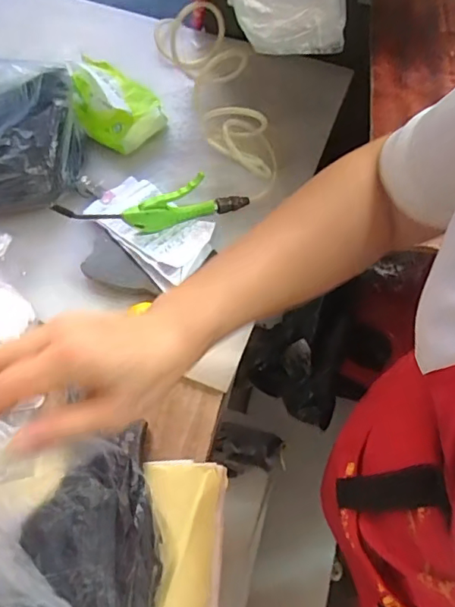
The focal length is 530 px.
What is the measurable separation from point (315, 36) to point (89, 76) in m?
0.366

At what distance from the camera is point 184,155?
0.788 m

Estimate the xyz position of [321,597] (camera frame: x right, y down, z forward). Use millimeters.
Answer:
(187, 579, 1077)

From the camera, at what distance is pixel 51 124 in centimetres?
71.7

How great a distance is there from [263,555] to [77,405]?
867 mm

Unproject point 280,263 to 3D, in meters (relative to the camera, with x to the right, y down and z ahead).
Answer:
(0.037, -0.028, 0.364)

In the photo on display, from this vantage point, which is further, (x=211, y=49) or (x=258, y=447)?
(x=258, y=447)

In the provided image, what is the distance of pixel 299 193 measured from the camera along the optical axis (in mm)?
393

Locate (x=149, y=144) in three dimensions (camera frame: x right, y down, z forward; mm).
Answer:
(-122, -247, 809)

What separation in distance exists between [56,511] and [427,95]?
0.575 metres

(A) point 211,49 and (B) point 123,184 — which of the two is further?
(A) point 211,49

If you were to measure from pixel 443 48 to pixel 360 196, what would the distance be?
1.186ft

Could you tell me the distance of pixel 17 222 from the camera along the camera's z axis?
2.454 ft

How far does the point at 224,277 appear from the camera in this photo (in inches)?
14.30

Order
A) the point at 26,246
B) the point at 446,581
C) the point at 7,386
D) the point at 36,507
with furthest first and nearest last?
1. the point at 26,246
2. the point at 36,507
3. the point at 446,581
4. the point at 7,386

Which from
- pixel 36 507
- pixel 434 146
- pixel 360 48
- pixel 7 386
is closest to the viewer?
pixel 7 386

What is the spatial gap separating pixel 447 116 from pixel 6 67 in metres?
0.550

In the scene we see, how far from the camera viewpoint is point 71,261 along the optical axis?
74.6 centimetres

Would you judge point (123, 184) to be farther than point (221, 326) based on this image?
Yes

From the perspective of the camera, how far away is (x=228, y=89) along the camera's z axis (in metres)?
0.804

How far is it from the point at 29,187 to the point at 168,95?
0.909 ft

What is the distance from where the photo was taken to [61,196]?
75.1 cm

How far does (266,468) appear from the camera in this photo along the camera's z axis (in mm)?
994
